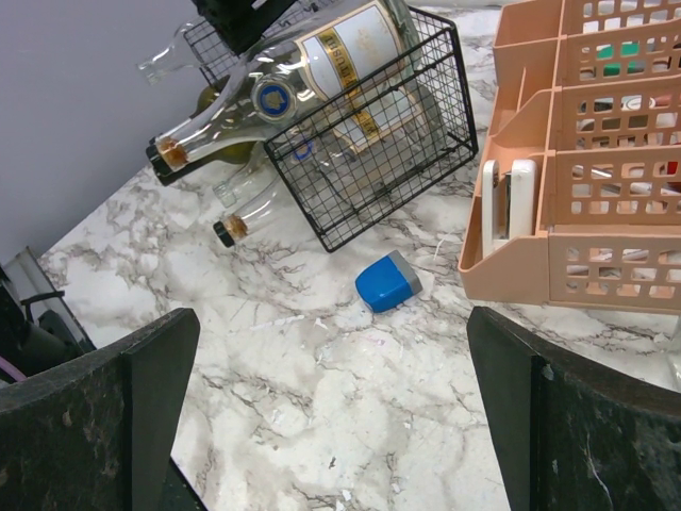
Operator: how far ahead along the gripper direction is the small blue block
Report lengths in m.
Robot: 0.168
Operator: What distance along the pointing axis separates the jaws from the peach organizer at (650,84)? Report lengths in m.
Robot: 0.257
Operator: Need the left-right offset of the small blue block wrt the fingertips. Report lengths in m. Positive means right.
Robot: 0.038
Operator: Right or left: which way to slide the gripper toward the peach organizer?
Robot: right
